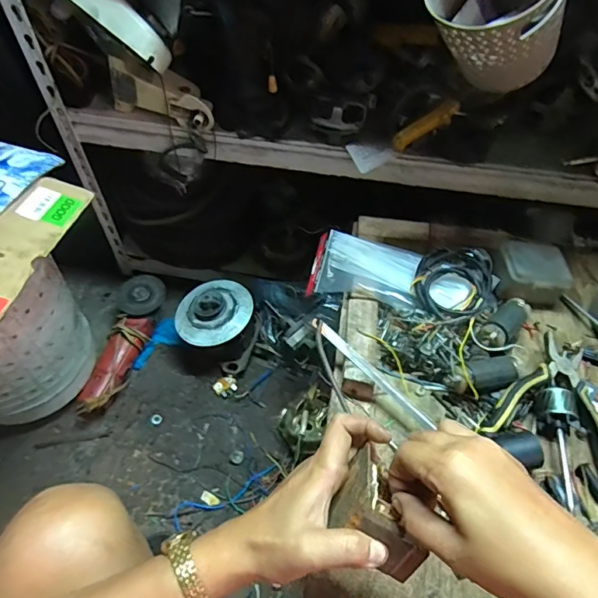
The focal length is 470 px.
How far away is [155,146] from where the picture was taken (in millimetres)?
829

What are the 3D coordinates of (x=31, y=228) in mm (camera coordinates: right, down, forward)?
(-322, -85, 564)

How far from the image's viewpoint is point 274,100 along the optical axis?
2.419 ft

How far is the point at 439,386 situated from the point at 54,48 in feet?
2.353

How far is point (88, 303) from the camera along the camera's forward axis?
1.039 meters

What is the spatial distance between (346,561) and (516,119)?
2.379 feet

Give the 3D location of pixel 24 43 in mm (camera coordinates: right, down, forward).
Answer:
(-399, -371, 683)

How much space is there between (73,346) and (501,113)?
0.821 meters

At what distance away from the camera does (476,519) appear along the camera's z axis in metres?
0.251

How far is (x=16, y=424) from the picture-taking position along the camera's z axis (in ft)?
2.749

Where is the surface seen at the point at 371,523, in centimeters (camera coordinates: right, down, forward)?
(4.7, 14.6, 30.5)

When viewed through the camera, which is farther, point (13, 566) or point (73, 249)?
point (73, 249)

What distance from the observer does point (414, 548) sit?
306 mm

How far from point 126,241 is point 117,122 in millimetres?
306

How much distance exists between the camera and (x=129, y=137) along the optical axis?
2.691 feet

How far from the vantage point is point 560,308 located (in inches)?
26.14

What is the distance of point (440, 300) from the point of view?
60.4 centimetres

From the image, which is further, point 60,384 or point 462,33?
point 60,384

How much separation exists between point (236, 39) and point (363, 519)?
618 mm

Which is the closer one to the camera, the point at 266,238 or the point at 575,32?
the point at 575,32

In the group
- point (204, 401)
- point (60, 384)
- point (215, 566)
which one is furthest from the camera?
point (204, 401)

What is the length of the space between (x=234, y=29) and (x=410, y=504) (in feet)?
2.032

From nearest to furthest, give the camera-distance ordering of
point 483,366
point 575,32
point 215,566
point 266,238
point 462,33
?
point 215,566 < point 462,33 < point 483,366 < point 575,32 < point 266,238
